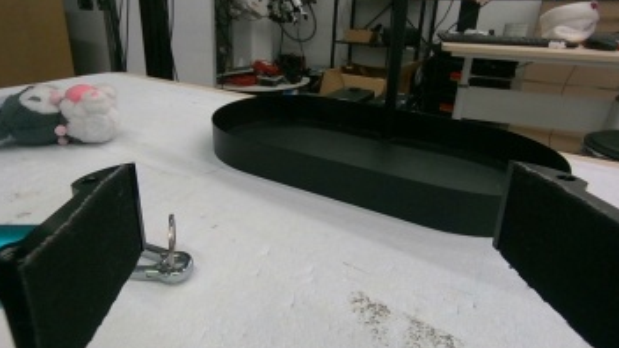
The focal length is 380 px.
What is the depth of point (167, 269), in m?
0.189
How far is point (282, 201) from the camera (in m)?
0.268
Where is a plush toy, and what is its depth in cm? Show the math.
Pixel: (43, 115)
Opposite edges: (36, 87), (36, 145)
Span in pixels = 145 - 87 = 58 px
True span ≈ 5.3 cm
Depth = focal length · true span / span in pixels = 380 · 5.3 / 58 = 34.7 cm
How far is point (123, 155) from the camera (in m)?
0.342
